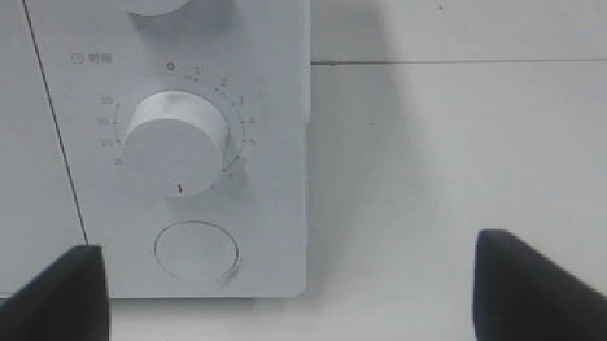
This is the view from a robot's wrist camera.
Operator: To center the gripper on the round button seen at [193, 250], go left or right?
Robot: That's left.
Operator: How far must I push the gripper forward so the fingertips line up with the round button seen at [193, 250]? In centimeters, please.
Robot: 13.7 centimeters from the fingertips.
